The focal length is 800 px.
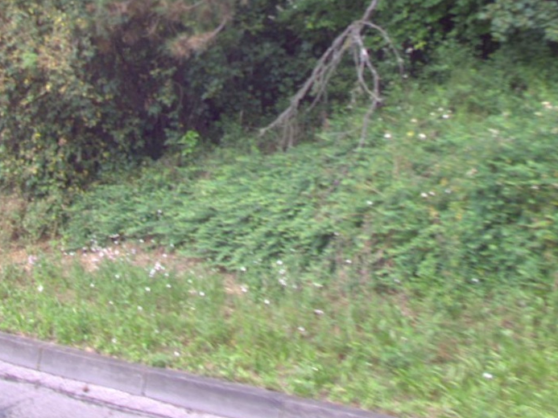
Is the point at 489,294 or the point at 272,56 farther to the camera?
the point at 272,56

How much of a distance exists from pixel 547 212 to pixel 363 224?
4.06ft

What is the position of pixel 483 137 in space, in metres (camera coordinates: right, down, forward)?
(1.58, -0.56, 6.67)

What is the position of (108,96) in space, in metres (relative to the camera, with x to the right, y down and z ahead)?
(-1.74, -1.11, 8.00)

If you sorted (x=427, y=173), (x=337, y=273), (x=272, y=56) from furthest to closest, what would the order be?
(x=272, y=56)
(x=427, y=173)
(x=337, y=273)

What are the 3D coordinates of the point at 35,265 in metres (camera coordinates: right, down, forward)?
(-2.38, 0.55, 7.62)

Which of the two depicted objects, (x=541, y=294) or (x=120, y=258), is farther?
(x=120, y=258)

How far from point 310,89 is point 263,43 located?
0.77 meters

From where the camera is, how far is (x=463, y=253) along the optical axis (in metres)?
5.37

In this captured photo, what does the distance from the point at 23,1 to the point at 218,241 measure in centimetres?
332

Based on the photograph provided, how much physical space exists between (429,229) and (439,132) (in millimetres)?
1498

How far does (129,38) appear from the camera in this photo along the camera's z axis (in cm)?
767

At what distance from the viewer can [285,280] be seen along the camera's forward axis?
6.18 meters

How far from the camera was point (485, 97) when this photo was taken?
7432 millimetres

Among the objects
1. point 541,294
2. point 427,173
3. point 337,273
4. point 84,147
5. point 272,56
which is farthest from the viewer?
point 272,56

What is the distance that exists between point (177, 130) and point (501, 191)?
5012 millimetres

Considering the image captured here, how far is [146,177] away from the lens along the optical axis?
8.18 m

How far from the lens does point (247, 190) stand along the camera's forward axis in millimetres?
7129

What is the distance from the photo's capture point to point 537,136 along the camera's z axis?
19.6 ft

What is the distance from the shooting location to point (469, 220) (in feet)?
18.0

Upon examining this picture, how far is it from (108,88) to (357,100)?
97.9 inches

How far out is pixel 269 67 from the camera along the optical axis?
8885 millimetres

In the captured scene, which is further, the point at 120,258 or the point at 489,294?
the point at 120,258
